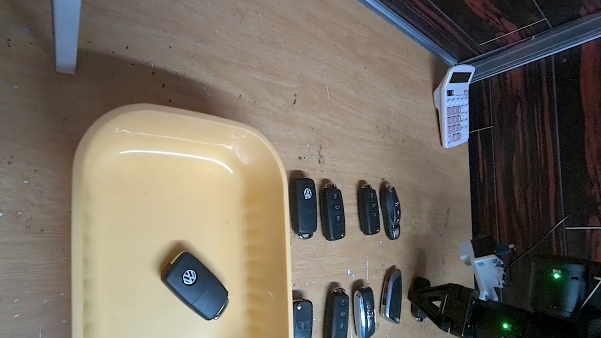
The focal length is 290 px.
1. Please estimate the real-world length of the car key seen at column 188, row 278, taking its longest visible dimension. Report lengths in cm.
6.7cm end to end.
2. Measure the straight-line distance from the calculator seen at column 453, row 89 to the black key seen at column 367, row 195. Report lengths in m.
Looks like 0.357m.
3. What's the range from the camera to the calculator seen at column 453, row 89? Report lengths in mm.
That's 598mm.
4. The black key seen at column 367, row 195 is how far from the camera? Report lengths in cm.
Maybe 43.2cm.
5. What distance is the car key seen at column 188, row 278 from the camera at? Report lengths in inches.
I'd estimate 10.1in.
